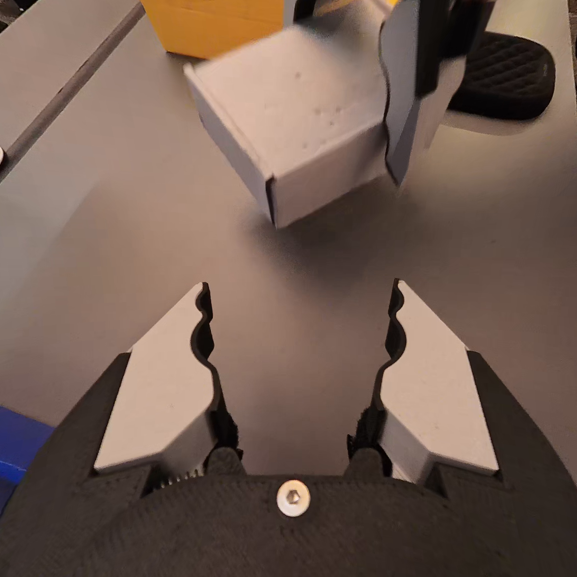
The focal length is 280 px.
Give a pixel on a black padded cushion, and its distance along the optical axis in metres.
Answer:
(502, 76), 0.314 metres

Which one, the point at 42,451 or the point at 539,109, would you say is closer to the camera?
the point at 42,451

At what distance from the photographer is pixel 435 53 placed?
14.1cm

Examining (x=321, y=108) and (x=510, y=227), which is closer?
(x=321, y=108)

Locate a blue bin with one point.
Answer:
(2,439)

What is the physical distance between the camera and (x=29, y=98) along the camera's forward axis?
14.62 inches

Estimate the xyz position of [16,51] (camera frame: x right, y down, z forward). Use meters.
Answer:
(-0.364, -0.317, 0.416)

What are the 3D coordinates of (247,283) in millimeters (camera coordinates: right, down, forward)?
(-35, -3, 248)

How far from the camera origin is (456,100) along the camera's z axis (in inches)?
12.45

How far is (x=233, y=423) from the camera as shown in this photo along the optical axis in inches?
7.82

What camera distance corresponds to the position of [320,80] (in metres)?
0.194

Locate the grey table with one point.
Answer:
[150,223]

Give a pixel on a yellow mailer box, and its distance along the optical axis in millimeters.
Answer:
(207,8), 326 millimeters

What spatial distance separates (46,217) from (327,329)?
295 mm

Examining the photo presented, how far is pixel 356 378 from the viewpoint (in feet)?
0.682

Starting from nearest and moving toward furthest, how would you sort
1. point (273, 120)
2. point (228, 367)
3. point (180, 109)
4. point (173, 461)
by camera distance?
1. point (173, 461)
2. point (273, 120)
3. point (228, 367)
4. point (180, 109)

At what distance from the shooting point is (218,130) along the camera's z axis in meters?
0.203

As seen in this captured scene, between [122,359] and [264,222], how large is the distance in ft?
0.681

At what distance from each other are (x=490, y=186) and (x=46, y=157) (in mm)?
469

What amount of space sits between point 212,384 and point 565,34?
0.604 metres

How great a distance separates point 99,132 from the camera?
0.339m
